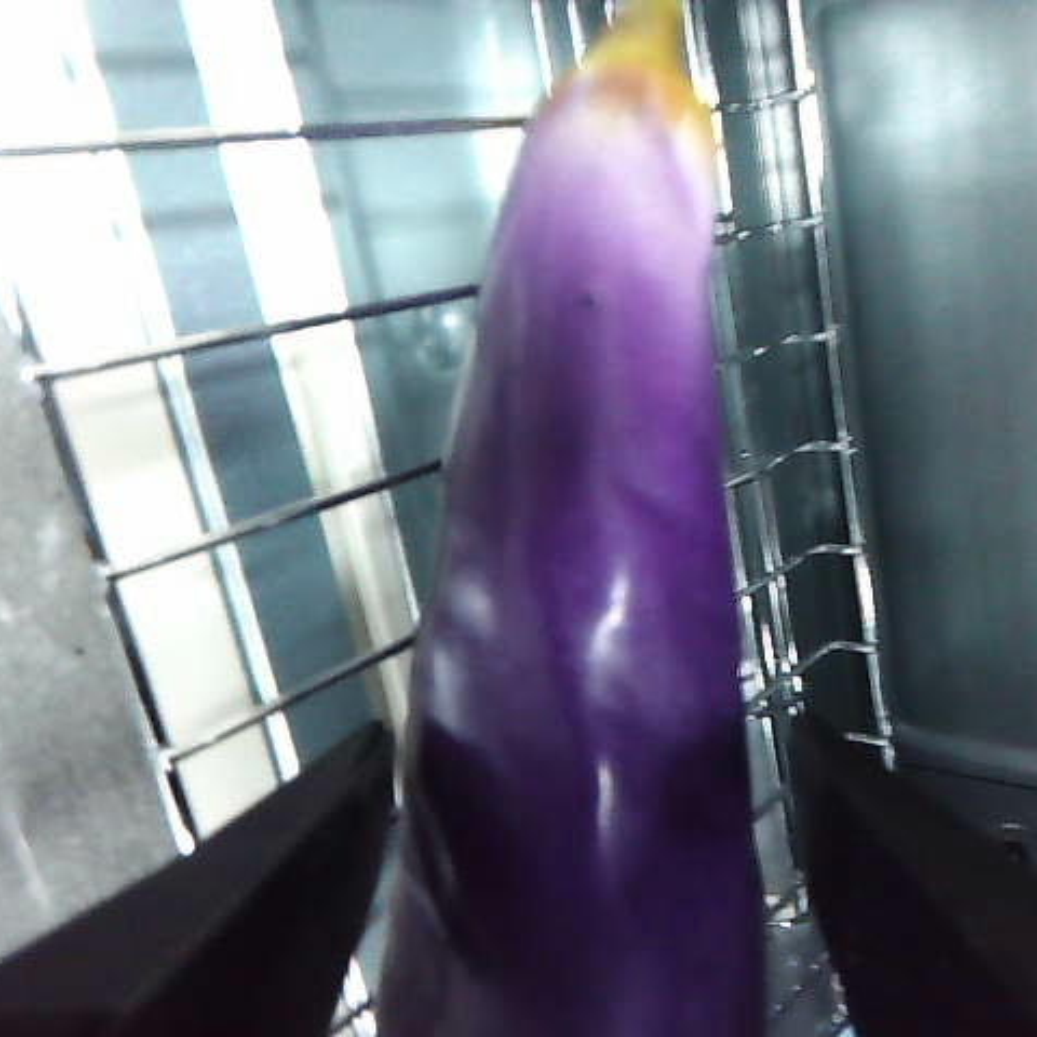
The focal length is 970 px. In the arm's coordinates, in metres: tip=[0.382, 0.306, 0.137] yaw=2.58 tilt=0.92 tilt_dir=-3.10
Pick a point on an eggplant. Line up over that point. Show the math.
Eggplant: pixel (584, 651)
Going straight down, the gripper lands at: (597, 749)
Gap right in the picture ≈ -0.009 m
Gap up in the picture ≈ 0.013 m
Picture right, in the arm's axes = (cos(yaw), sin(yaw)) = (cos(2.58), sin(2.58)) = (-0.846, 0.533)
Picture up, in the arm's axes = (-sin(yaw), cos(yaw)) = (-0.533, -0.846)
Move = gap right * picture right + gap up * picture up = -0.009 * (-0.846, 0.533) + 0.013 * (-0.533, -0.846) = (0.001, -0.016) m
Goal = tip + move = (0.382, 0.306) + (0.001, -0.016) = (0.383, 0.290) m
Distance to move = sqrt(0.001^2 + (-0.016)^2) = 0.016 m
Lined up before the move (within 0.02 m)? 0.016 < 0.02, so yes
